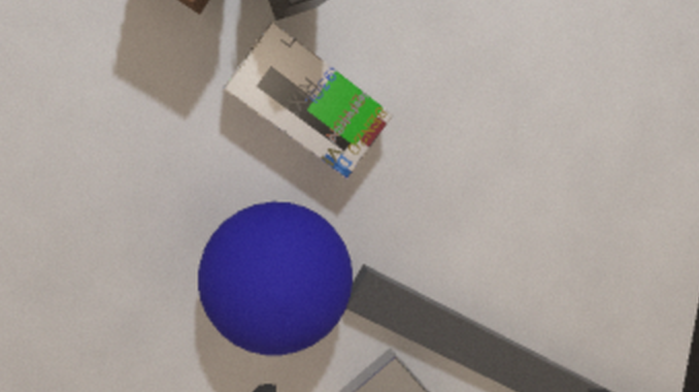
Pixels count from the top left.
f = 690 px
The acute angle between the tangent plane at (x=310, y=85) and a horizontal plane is 0 deg.
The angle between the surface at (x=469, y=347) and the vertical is 90 deg.
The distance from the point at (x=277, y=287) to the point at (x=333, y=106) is 83 mm.
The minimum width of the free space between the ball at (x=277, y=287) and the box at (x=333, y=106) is 20 mm.
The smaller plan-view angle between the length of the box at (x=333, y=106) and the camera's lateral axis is 37 deg.
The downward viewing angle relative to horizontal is 76 deg.
